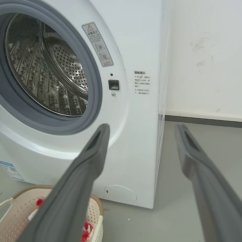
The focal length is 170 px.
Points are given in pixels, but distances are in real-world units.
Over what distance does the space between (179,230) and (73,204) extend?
61.4 cm

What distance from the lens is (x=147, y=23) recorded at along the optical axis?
0.257 meters

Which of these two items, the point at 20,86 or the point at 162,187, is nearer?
the point at 20,86

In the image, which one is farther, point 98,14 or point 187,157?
point 98,14

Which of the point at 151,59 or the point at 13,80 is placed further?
the point at 13,80

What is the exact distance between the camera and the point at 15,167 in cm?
67.9

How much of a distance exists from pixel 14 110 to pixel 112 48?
0.369 meters

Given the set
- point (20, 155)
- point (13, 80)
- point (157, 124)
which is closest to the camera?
point (157, 124)

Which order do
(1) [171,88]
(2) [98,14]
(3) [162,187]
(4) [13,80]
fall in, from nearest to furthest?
(2) [98,14], (4) [13,80], (3) [162,187], (1) [171,88]

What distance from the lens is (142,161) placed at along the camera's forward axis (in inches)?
17.57

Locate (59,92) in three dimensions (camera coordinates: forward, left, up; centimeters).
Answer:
(81.2, 28.6, 13.7)

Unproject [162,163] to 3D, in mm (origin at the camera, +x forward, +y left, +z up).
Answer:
(773, -197, -204)

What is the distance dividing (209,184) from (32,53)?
84.5cm

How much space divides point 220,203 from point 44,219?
65mm

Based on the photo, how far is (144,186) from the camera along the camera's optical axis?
510mm

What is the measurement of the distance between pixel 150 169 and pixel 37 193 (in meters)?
0.388

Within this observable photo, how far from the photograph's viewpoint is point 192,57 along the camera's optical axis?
0.799 metres

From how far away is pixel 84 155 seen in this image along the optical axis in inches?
3.43

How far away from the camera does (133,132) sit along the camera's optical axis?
0.395m

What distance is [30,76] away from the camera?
0.722m

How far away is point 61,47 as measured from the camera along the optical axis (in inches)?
30.32

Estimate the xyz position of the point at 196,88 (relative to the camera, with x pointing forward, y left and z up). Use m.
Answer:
(0.880, -0.417, 0.180)

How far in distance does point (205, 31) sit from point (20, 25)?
752 mm
